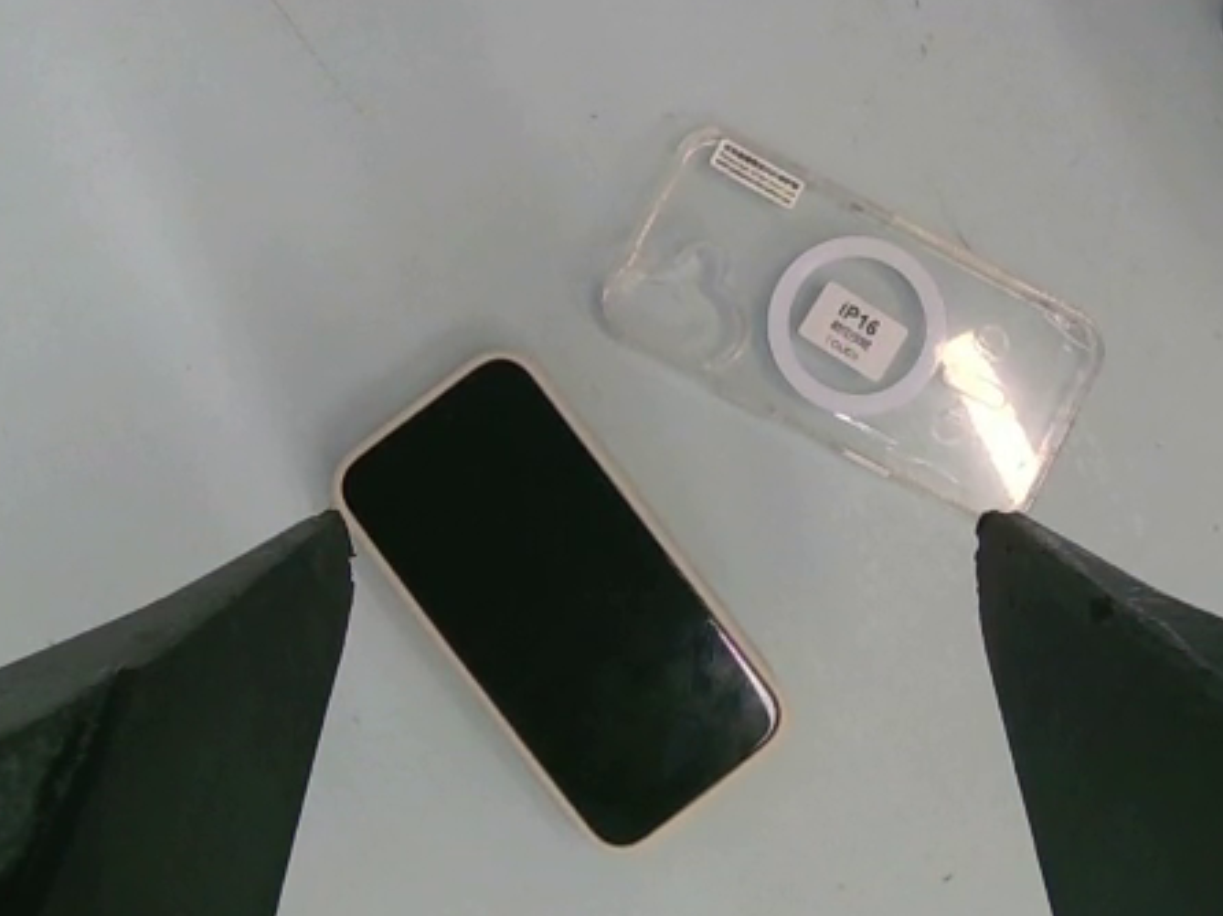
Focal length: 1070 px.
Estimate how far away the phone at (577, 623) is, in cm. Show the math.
Real size ≈ 14.7 cm
Edge pixels: (412, 410), (708, 791)
Size in pixels = sqrt((708 - 412)^2 + (791 - 410)^2) = 482 px
Distance = focal length * real size / size in pixels = 1070 * 14.7 / 482 = 32.6 cm
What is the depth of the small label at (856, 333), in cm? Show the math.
Real size ≈ 2.9 cm
Edge pixels: (815, 307), (893, 357)
Size in pixels = sqrt((893 - 815)^2 + (357 - 307)^2) = 93 px
Distance = focal length * real size / size in pixels = 1070 * 2.9 / 93 = 33.4 cm
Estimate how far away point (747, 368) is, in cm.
34.1
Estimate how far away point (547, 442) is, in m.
0.328
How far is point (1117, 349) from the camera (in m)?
0.348
